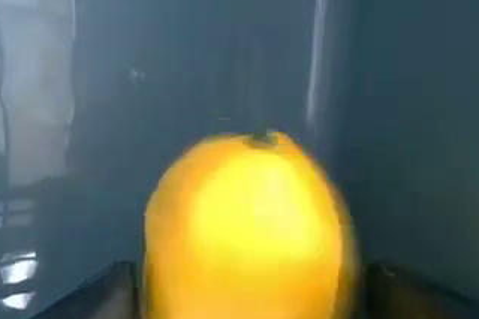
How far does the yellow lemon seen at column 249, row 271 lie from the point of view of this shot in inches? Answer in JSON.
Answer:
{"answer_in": 3.9}
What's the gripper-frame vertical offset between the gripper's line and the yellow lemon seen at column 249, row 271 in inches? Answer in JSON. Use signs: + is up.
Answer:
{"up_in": 0.3}
